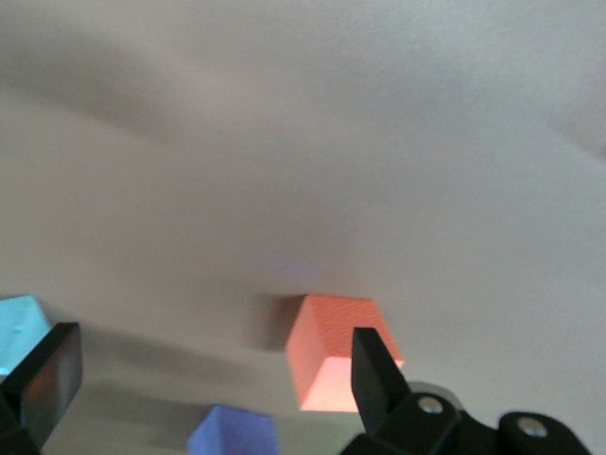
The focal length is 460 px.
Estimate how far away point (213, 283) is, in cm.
34.3
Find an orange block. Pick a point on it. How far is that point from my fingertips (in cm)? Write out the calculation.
Where the fingertips would meet: pixel (217, 349), depth ≈ 16.4 cm
Orange block: pixel (320, 341), depth ≈ 32.5 cm
Ahead = object depth − fingertip depth = 32.5 − 16.4 = 16.1 cm
Right of the fingertips ≈ 6.3 cm
Down from the fingertips ≈ 5.6 cm
Total distance = √(ahead² + right² + down²) = √(16.1² + 6.3² + 5.6²) = 18.2 cm
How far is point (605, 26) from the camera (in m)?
0.28
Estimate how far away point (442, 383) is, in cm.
44.7
